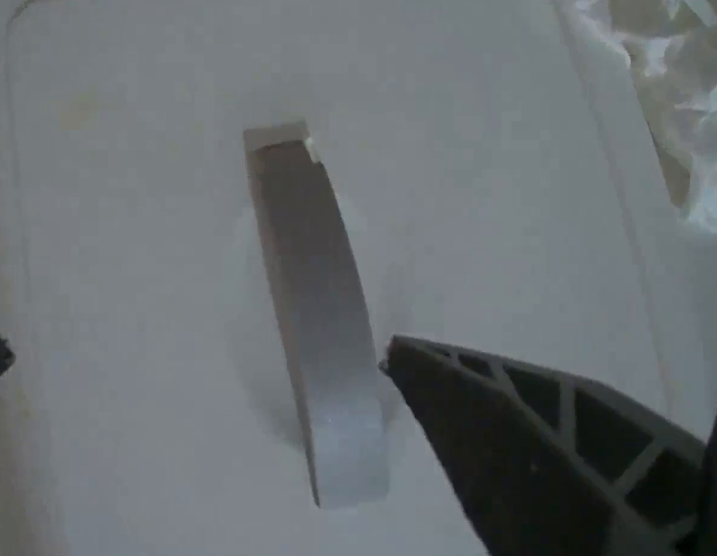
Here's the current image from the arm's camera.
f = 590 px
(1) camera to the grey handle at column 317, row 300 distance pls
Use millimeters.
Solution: 195 mm
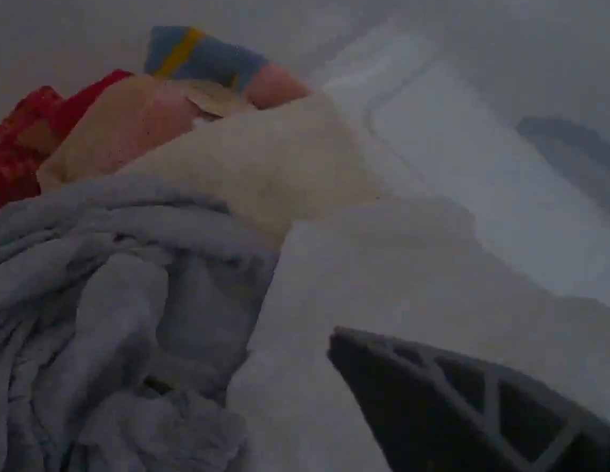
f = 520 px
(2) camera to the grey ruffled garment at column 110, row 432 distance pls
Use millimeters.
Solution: 153 mm
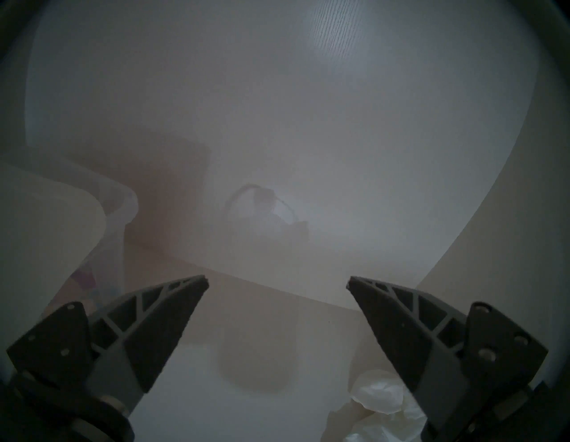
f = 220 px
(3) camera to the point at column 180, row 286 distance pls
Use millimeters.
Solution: 87 mm
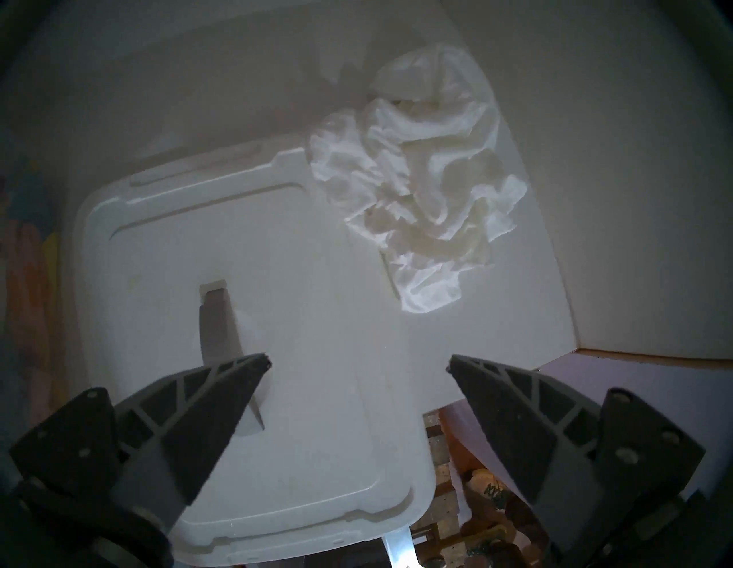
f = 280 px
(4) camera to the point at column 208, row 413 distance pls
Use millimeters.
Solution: 73 mm
